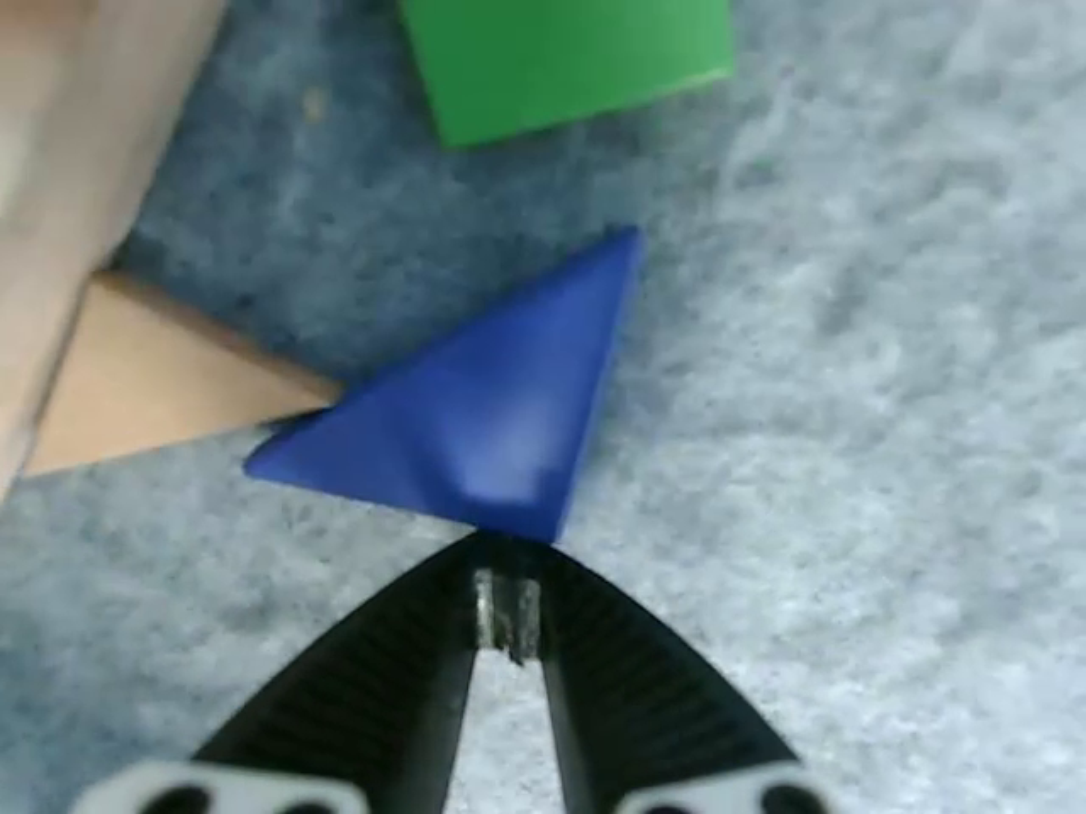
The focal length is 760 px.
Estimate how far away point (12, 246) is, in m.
0.098
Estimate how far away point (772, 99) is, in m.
0.096
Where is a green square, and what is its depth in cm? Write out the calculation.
Position in the image: (567, 60)
Edge pixels: (419, 73), (728, 73)
Span in the image = 728 - 419 = 309 px
Physical span ~ 3.5 cm
Depth = focal length * physical span / span in the image = 760 * 3.5 / 309 = 8.6 cm
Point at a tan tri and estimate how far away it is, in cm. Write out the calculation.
Position in the image: (153, 397)
Edge pixels: (148, 286), (184, 440)
Span in the image = sqrt((184 - 148)**2 + (440 - 286)**2) = 158 px
Physical span ~ 2.2 cm
Depth = focal length * physical span / span in the image = 760 * 2.2 / 158 = 10.6 cm
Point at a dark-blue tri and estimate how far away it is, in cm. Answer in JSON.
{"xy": [484, 416], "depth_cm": 10.7}
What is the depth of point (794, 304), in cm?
10.6
